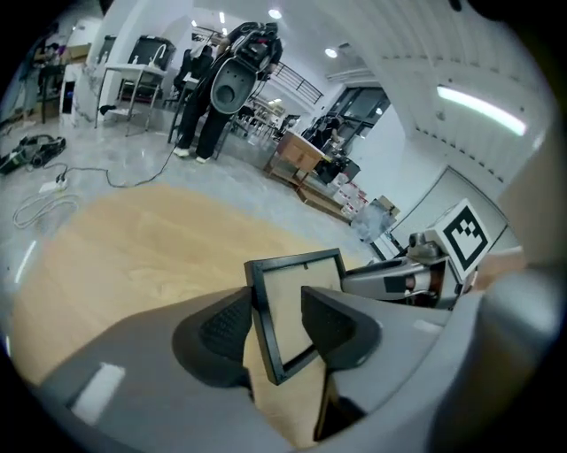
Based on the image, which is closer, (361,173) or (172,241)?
(172,241)

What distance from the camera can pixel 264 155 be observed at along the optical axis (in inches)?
80.57

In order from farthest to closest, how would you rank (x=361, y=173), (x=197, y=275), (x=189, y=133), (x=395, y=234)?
(x=361, y=173), (x=395, y=234), (x=189, y=133), (x=197, y=275)

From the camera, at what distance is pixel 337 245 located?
1.71m

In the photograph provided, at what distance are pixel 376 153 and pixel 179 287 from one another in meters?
4.37

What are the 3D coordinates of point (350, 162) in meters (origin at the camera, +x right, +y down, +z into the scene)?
(1.646, -1.492, 2.807)

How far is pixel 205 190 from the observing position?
3.323ft

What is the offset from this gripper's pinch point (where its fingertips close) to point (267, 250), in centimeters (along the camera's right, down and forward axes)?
(-3.7, 0.0, 15.9)

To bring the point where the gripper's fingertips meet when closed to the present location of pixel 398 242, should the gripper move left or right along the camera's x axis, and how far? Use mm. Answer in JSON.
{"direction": "right", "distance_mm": 2565}

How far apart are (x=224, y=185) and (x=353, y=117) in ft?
18.98

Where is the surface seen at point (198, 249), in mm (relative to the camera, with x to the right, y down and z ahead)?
(-128, 38, 187)

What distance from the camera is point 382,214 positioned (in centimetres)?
225.4

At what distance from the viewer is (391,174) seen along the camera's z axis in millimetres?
2582

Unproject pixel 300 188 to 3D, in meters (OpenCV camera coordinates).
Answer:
(0.338, -0.638, 2.246)

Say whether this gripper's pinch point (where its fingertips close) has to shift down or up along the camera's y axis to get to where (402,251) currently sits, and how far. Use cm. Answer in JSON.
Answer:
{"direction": "down", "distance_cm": 41.7}

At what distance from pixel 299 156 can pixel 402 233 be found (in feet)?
8.94

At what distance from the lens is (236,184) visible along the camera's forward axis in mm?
1357

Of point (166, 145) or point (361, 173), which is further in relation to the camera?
point (361, 173)

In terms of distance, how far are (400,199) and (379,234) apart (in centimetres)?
95.9

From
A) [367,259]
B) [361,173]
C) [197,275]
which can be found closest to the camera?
[197,275]

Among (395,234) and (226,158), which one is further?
(395,234)

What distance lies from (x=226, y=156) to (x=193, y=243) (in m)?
2.02

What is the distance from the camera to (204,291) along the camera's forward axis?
0.15 m

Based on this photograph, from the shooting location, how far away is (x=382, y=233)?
2.48 meters

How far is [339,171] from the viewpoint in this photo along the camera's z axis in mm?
3087

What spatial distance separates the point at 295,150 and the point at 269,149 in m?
0.66

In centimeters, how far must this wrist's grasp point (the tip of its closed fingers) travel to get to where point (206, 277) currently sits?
12.6
